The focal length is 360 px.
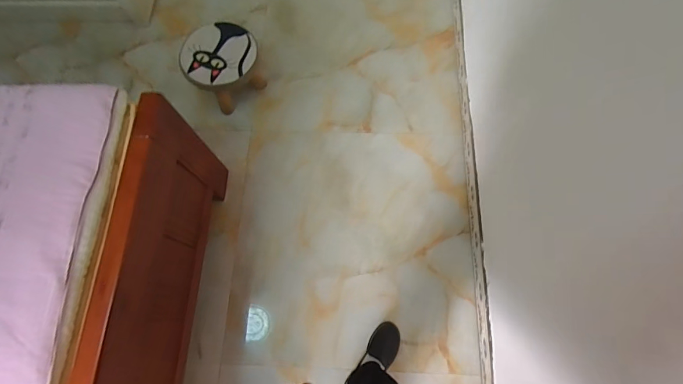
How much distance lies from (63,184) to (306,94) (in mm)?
841

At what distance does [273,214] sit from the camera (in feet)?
4.100

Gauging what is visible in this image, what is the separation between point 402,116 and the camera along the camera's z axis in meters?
1.346

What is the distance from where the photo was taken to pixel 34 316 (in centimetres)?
64.7

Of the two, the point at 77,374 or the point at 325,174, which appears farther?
the point at 325,174

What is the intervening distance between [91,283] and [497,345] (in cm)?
98.0

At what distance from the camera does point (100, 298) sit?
702 millimetres

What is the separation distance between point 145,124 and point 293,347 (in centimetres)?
75.3

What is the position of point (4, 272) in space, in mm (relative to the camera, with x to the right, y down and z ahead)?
(-632, 150, 677)

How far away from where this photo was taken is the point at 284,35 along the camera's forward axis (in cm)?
148.9

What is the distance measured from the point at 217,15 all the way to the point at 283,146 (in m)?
0.701

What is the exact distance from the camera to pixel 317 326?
44.46 inches

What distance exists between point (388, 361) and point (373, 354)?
0.053m

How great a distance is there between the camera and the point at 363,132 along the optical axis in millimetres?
1339

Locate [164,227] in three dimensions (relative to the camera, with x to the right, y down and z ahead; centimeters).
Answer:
(-42.8, 8.6, 87.2)

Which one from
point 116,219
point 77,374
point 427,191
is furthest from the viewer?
point 427,191

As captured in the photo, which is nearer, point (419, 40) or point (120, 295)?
point (120, 295)

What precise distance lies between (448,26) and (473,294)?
0.960 m

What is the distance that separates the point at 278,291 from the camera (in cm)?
116.5

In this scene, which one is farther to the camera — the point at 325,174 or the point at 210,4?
the point at 210,4

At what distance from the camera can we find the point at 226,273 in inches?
45.92

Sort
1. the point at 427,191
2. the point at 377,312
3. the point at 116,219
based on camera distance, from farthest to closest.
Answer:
the point at 427,191
the point at 377,312
the point at 116,219

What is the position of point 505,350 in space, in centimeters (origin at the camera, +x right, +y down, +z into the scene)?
(42.6, 41.3, 94.0)
